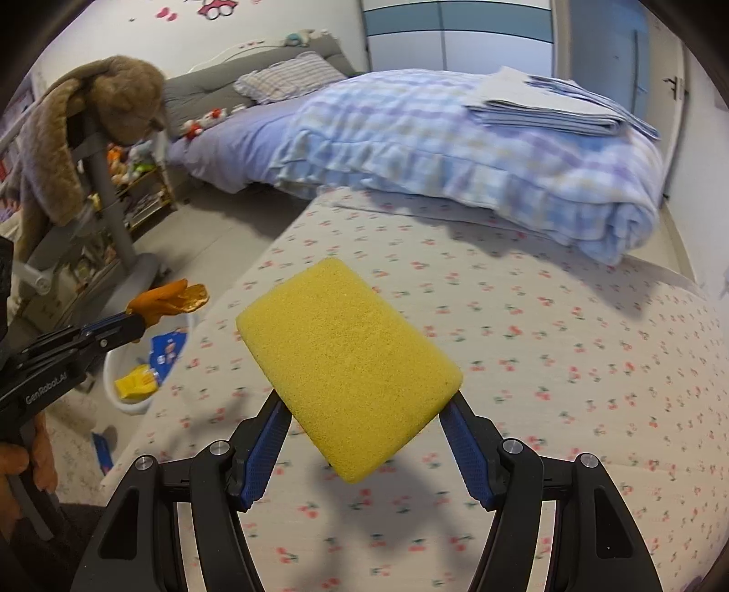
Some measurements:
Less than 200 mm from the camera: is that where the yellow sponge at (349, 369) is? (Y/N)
Y
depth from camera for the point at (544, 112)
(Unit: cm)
I'd estimate 21.0 cm.
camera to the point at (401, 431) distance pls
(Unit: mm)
It's about 88 mm away.
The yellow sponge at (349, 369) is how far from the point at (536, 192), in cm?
Close to 30.5 cm.
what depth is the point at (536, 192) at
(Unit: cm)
About 25.7 cm.
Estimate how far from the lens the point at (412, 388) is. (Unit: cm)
Estimated at 9.6 cm.
